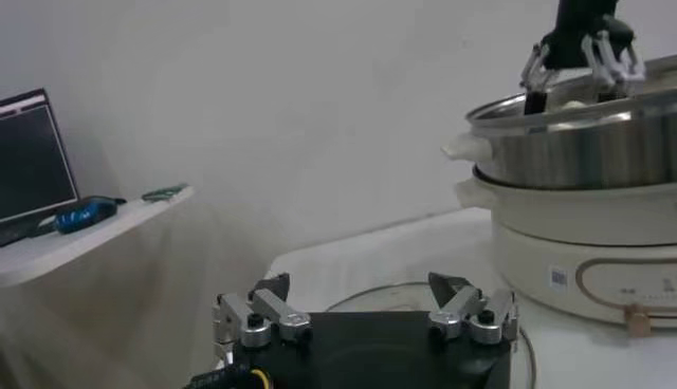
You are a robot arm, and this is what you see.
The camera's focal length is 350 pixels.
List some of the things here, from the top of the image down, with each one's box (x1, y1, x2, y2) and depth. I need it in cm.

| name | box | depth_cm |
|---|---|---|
| stainless steel steamer pot | [444, 56, 677, 190] | 29.7 |
| white electric cooker | [444, 57, 677, 335] | 30.6 |
| blue black computer mouse | [54, 196, 126, 234] | 48.5 |

